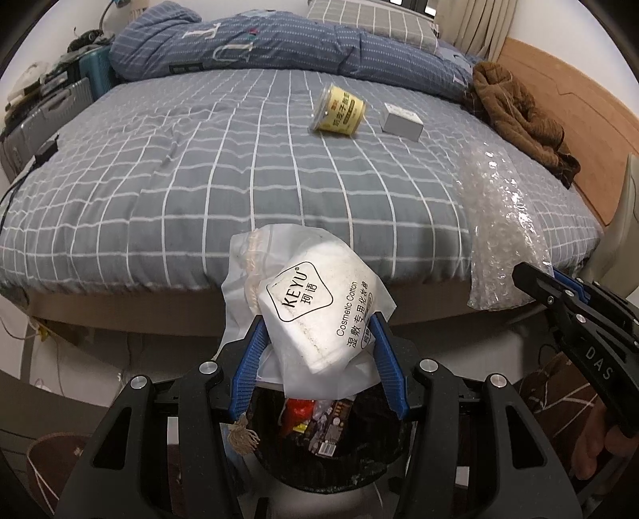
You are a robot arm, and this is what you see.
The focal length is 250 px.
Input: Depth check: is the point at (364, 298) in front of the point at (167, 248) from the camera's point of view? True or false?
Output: True
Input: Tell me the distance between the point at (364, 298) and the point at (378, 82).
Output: About 99.8 centimeters
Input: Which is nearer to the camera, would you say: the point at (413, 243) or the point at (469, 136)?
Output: The point at (413, 243)
